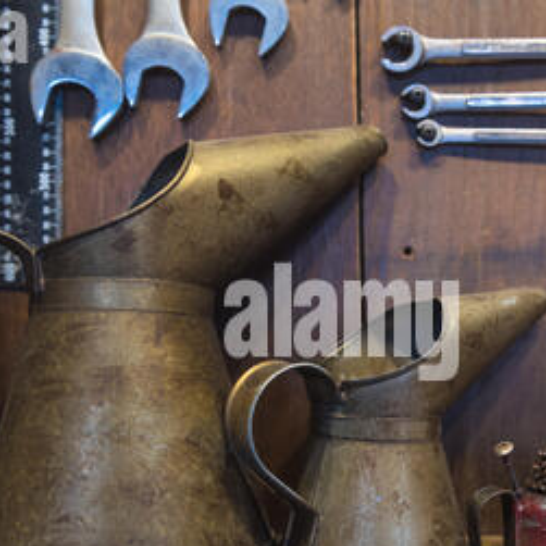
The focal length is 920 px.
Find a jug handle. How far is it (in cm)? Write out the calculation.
Location: (246, 423)
Edge pixels: (270, 362), (286, 540)
Apparent size = sqrt((286 - 270)**2 + (540 - 362)**2) = 179 px
Physical size ~ 11.6 cm
Depth = focal length * physical size / apparent size = 920 * 11.6 / 179 = 59.6 cm
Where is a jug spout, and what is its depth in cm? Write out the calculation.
Location: (220, 205)
Edge pixels: (46, 275), (386, 144)
Apparent size = sqrt((386 - 46)**2 + (275 - 144)**2) = 364 px
Physical size ~ 25.3 cm
Depth = focal length * physical size / apparent size = 920 * 25.3 / 364 = 63.9 cm
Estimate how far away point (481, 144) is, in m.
0.774
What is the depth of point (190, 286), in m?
0.639
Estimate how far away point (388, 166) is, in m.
0.772
